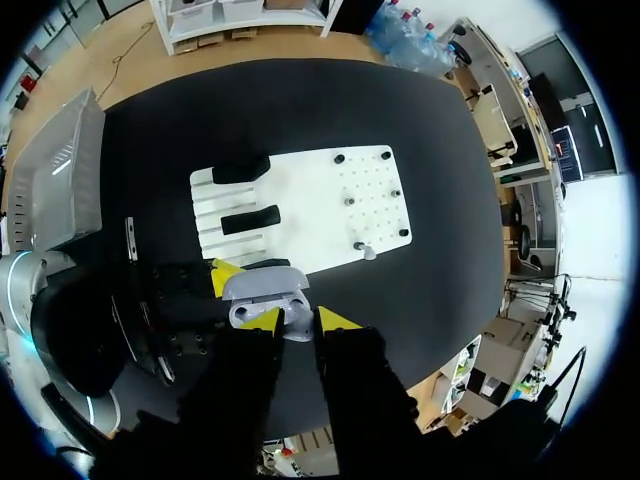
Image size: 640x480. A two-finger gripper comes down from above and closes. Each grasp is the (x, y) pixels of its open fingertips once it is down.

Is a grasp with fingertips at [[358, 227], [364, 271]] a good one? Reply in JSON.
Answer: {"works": true}

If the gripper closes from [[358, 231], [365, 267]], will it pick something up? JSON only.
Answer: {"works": true}

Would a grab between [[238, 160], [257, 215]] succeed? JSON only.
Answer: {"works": false, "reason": "blocked"}

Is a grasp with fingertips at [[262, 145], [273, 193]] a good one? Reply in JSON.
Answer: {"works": true}

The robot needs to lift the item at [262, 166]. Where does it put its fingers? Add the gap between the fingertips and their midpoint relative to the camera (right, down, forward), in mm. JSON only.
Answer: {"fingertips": [[238, 158], [245, 193]], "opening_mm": 46, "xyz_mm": [-78, -70, 239]}

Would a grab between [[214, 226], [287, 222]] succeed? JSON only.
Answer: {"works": true}

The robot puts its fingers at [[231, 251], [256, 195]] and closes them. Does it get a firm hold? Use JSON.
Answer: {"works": false, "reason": "blocked"}

